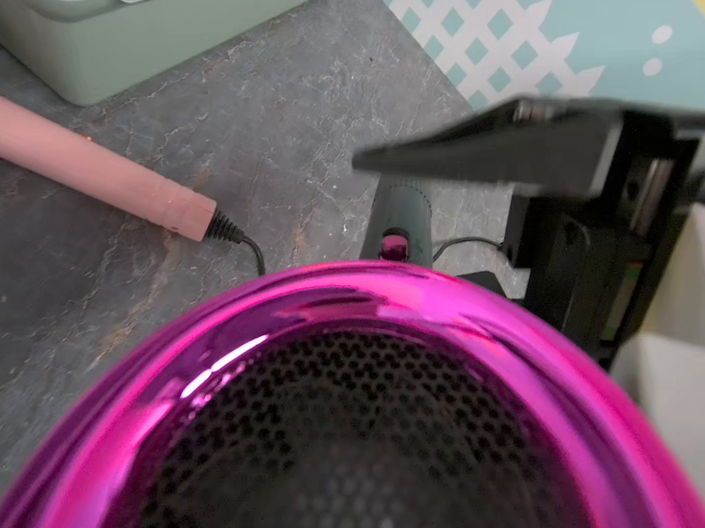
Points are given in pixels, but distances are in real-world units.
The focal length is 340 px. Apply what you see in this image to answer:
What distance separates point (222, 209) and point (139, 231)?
0.07m

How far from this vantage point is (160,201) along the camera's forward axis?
9.89 inches

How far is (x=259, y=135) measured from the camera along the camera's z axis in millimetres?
352

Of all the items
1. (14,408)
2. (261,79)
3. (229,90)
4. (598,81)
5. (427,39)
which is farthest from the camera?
(427,39)

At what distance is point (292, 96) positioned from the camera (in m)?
0.39

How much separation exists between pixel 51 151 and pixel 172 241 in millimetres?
90

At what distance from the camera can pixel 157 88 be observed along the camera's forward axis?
1.031ft

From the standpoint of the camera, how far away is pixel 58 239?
24.0 cm

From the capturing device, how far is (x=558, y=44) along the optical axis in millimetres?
515

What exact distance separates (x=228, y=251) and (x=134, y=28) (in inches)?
6.41

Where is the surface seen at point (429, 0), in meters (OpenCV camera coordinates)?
(0.131, -0.417, 0.573)

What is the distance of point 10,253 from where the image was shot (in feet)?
0.74

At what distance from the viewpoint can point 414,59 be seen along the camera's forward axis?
54.6 centimetres

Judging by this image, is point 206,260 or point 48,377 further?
point 206,260

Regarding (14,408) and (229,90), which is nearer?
(14,408)

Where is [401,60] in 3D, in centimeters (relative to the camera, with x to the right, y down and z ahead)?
(7.6, -29.5, 52.6)

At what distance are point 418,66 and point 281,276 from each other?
576 mm

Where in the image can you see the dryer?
[364,442]
